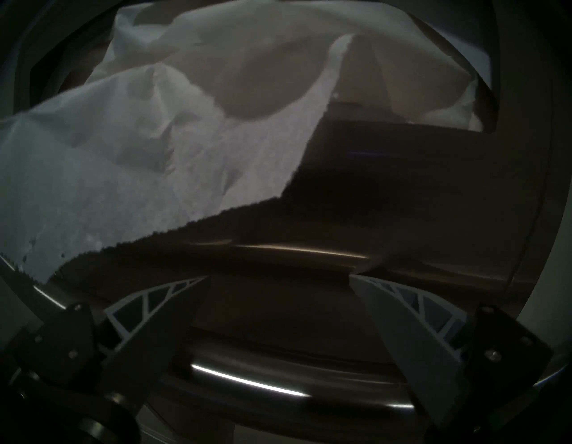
I need to know: is the surface at <312, 367> nearer the camera than the surface at <446, 260> is?
(A) Yes
(B) No
-> A
Could you estimate how far the surface at <388, 135> is from the camera?
(A) 4.0 cm
(B) 8.8 cm
(C) 5.9 cm
(D) 13.1 cm
-> B
Between the surface at <162, 356> and the surface at <207, 401>, how far is it?
(A) 1.5 cm
(B) 3.3 cm
-> B
